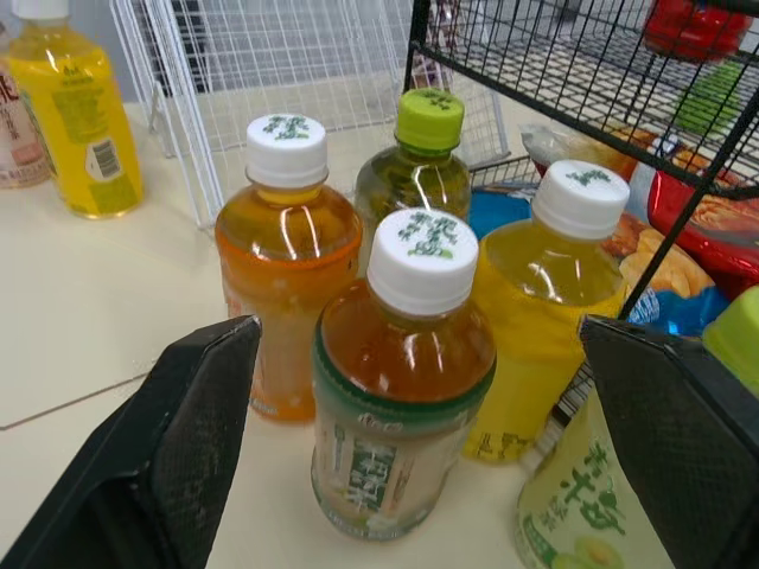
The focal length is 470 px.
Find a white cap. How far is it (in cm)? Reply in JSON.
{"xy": [422, 260], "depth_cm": 12.9}
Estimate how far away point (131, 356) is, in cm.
29.1
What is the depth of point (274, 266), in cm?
18.6
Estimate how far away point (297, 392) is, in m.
0.24
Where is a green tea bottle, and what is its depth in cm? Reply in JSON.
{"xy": [418, 172], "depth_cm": 21.9}
